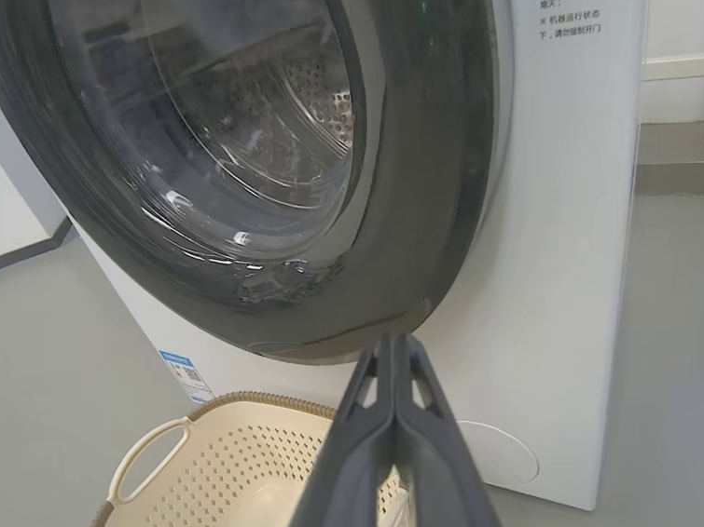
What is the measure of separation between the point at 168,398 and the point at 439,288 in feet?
1.988

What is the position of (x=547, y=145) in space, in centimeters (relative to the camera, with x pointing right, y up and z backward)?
(10.7, 6.4, -24.4)

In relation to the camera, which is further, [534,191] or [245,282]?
[245,282]

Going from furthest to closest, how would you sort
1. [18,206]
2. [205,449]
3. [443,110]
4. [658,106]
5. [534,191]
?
[18,206], [658,106], [205,449], [534,191], [443,110]

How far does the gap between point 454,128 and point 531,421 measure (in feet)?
0.879

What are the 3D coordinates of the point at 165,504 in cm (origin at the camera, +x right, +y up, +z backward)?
(-19.2, -24.9, -47.5)

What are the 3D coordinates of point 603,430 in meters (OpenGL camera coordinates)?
(0.196, -0.131, -0.343)

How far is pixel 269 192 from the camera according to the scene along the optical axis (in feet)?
1.457

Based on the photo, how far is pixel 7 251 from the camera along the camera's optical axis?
1517 mm

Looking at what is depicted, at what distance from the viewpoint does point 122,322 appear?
983 mm

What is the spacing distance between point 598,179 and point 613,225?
0.030m

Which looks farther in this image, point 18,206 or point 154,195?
point 18,206

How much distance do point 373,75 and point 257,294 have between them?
0.221 meters

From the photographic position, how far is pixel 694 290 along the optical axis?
644 millimetres

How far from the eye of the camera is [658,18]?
2.560 feet

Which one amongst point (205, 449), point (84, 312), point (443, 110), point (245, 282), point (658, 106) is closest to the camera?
point (443, 110)

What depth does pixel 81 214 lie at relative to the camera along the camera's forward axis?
0.459 m

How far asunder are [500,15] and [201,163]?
0.334 m

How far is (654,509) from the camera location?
410mm

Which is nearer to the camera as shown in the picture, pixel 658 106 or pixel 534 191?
pixel 534 191

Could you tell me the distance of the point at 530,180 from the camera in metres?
0.260

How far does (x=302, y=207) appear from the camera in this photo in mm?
415

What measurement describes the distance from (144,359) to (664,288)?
880mm
